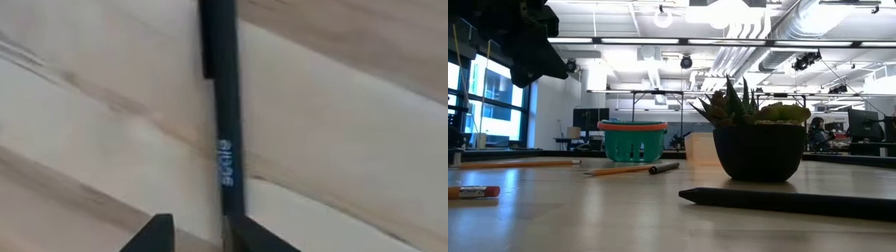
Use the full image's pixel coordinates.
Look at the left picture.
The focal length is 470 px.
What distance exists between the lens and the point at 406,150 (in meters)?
0.192

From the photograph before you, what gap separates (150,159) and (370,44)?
0.313 feet

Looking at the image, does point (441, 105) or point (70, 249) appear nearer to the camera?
point (441, 105)

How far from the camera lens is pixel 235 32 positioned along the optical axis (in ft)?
0.586

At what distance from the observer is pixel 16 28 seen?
0.603 feet

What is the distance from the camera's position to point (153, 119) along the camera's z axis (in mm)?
192

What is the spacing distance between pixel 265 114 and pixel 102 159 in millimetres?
71

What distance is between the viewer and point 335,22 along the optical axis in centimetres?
18.1

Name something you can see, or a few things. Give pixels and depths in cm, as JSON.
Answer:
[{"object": "pen", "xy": [223, 93], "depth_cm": 18.1}]

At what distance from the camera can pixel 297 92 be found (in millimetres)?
188

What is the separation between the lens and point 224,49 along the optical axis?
0.583 ft

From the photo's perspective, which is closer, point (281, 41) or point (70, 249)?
point (281, 41)

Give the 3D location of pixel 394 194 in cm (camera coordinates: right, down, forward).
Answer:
(6.7, 2.8, 19.7)

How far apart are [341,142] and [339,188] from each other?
0.020 metres

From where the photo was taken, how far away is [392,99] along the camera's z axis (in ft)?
0.614

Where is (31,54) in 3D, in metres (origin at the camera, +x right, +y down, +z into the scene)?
(-0.079, -0.029, 0.186)

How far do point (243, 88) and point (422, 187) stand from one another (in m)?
0.080

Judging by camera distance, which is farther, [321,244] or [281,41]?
[321,244]
